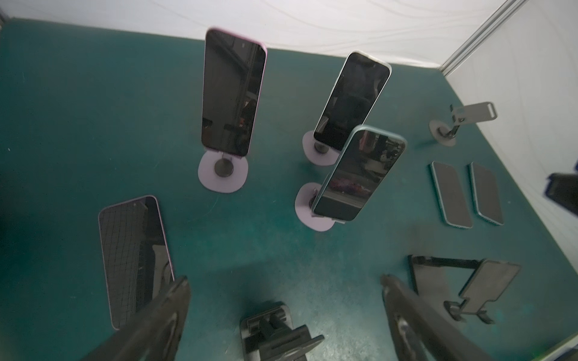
How much space is there between your fingertips and the purple-edged phone at x=133, y=239 (inches)? Reply in plain English. The purple-edged phone at x=133, y=239 is located 10.8 inches from the end effector's fingertips.
